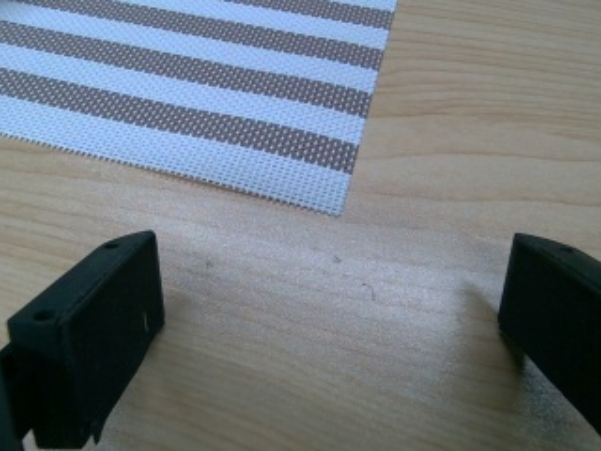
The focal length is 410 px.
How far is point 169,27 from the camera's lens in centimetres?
15.2

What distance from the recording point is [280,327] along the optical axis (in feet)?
0.331

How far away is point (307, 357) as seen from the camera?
9.8 cm

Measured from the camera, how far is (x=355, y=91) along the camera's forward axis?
5.43 inches

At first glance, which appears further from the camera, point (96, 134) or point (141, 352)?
point (96, 134)

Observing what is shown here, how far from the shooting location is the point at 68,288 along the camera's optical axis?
6.4cm

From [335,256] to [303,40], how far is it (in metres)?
0.086

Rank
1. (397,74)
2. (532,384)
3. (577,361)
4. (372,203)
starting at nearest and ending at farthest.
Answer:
1. (577,361)
2. (532,384)
3. (372,203)
4. (397,74)

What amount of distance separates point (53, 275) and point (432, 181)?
0.358 ft

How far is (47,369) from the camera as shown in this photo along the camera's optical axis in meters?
0.058

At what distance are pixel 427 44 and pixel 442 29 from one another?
0.036ft

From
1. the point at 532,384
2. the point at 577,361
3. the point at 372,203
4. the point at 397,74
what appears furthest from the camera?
the point at 397,74

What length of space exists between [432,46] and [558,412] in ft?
0.404

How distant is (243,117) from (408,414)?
97 millimetres

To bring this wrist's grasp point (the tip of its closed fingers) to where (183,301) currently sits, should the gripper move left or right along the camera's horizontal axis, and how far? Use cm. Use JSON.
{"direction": "left", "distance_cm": 3.7}

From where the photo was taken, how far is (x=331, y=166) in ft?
0.405

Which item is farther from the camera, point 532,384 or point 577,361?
point 532,384

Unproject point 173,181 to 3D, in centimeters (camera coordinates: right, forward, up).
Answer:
(-3.8, 12.0, 1.3)

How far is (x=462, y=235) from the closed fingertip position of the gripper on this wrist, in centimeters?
3.8

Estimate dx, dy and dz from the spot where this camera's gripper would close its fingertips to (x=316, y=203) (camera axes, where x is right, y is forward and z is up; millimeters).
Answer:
(-3, 5, 15)

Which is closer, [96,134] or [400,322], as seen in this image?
[400,322]

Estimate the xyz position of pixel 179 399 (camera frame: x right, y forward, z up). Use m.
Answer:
(-0.028, 0.093, -0.040)

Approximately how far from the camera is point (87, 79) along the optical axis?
0.455 ft

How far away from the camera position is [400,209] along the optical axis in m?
0.118

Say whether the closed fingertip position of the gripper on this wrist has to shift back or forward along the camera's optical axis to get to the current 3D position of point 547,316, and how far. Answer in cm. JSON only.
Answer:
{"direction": "back", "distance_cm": 3.5}

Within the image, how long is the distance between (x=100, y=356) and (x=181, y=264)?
0.044 metres

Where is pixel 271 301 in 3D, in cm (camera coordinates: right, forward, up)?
(-0.7, 10.4, -1.9)
